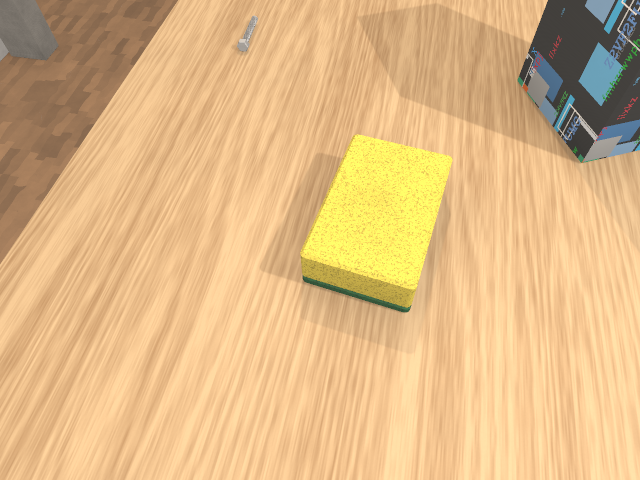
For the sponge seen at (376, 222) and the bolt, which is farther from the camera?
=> The bolt
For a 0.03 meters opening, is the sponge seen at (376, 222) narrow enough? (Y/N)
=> N
